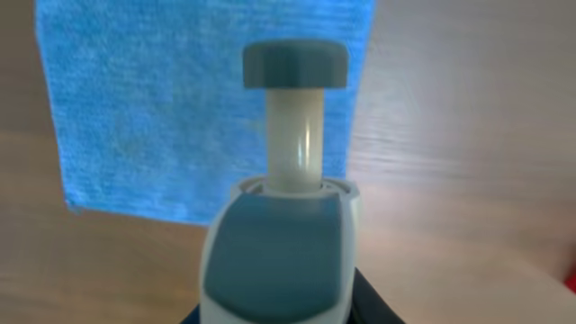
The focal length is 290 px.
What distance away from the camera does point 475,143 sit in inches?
10.97

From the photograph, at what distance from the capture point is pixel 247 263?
6.6cm

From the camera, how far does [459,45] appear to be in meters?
0.255

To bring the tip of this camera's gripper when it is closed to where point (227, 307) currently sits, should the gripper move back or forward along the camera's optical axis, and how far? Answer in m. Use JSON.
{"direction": "back", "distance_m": 0.034}

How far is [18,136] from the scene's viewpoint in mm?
300

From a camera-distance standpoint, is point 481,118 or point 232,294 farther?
point 481,118

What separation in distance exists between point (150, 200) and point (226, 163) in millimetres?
94

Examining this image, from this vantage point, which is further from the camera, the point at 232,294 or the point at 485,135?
the point at 485,135

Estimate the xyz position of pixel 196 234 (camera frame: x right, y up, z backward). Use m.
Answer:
(-0.094, -0.079, -0.322)

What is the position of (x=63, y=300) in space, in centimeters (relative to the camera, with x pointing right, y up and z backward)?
(-26.9, -17.0, -35.7)

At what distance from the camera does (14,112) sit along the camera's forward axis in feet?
0.962

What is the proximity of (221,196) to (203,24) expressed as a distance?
16.5 cm

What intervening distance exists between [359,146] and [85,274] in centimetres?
35.0

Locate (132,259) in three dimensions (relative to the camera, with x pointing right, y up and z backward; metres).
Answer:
(-0.172, -0.112, -0.336)

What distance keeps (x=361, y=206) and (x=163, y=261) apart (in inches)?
9.10

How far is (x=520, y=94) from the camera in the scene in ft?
0.867

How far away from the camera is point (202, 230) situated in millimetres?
320

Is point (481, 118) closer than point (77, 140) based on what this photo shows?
Yes

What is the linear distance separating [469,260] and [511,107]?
0.539ft

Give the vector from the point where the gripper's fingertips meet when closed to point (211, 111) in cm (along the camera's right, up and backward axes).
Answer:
(-6.7, 8.6, -18.5)

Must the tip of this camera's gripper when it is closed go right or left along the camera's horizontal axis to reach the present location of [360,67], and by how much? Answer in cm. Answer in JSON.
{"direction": "right", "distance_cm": 7.1}

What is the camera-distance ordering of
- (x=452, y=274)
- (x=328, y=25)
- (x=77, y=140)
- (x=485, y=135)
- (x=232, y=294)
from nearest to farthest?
(x=232, y=294), (x=328, y=25), (x=485, y=135), (x=77, y=140), (x=452, y=274)

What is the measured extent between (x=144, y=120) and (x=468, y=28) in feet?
1.012

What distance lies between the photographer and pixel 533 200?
0.957 ft

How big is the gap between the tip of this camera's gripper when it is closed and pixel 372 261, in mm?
256

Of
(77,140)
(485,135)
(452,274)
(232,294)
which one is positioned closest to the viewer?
(232,294)

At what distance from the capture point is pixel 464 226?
0.303 m
